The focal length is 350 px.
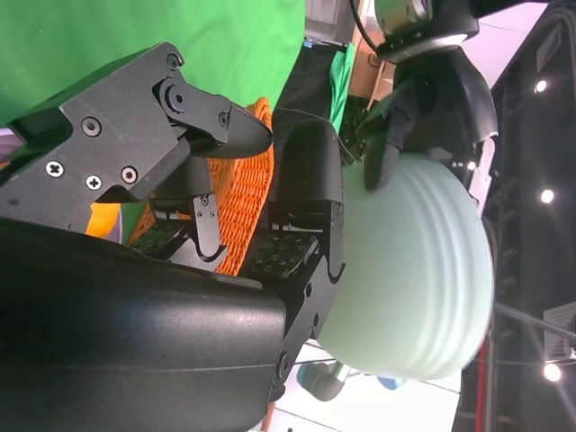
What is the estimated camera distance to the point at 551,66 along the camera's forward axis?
4.46 m

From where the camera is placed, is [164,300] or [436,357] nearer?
[164,300]

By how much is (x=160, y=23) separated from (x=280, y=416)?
84.28 inches

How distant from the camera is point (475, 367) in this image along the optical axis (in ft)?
14.84

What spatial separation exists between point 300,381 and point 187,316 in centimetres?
171.9

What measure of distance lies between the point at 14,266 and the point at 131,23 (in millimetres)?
308

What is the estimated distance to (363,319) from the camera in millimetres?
248

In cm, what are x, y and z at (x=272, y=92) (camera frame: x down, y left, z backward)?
(-27.1, 4.2, -77.1)

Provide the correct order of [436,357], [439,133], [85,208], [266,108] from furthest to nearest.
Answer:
[266,108] → [439,133] → [436,357] → [85,208]

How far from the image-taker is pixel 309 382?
1.56 meters

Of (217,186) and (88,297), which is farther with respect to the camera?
(217,186)

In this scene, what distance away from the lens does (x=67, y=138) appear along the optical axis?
0.07m

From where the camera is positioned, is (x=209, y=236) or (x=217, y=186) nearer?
(x=209, y=236)

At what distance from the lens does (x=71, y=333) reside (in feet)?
0.15

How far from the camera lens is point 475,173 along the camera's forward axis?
27.0cm

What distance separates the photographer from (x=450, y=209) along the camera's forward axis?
0.762ft

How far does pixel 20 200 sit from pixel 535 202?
201.63 inches

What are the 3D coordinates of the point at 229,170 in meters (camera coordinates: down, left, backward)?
(-0.047, 0.066, -0.372)

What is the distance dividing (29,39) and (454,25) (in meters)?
0.28

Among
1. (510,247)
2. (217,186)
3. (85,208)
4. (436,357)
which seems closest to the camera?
(85,208)

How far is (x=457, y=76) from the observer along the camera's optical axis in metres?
0.26

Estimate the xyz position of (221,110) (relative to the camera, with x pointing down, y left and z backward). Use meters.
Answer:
(-0.031, 0.021, -0.104)

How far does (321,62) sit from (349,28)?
3.590ft
